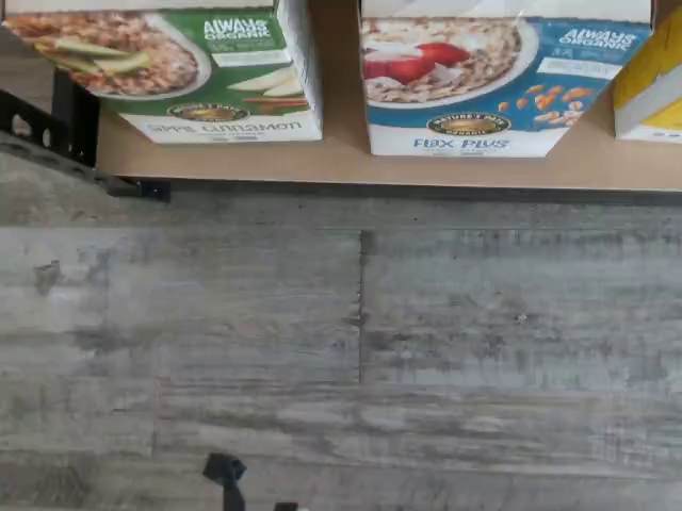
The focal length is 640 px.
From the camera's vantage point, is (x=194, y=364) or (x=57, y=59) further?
(x=194, y=364)

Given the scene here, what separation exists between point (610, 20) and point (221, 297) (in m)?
0.39

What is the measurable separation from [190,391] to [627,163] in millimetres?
399

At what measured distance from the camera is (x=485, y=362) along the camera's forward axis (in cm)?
54.5

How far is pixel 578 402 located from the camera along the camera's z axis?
21.21 inches

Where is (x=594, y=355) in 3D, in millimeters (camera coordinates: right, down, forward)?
(204, 73, 539)

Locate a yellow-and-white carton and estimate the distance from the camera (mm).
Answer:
(653, 73), 400 mm

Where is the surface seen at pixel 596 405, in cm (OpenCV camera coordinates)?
(20.5, 11.5, 53.8)

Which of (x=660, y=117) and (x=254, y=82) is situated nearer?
(x=254, y=82)

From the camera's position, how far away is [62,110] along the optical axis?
1.461 feet

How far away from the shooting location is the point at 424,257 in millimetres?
552

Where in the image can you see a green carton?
(192, 69)

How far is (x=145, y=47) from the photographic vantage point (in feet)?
1.01

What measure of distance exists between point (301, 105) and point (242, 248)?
7.83 inches

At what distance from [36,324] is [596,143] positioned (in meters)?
0.49

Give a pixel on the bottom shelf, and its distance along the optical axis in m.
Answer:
(341, 160), 0.482 m

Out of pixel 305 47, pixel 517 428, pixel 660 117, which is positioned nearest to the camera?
pixel 305 47

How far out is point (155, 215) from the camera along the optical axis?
0.57m

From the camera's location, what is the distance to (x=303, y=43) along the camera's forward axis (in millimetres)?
351

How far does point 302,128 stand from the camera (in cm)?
44.0
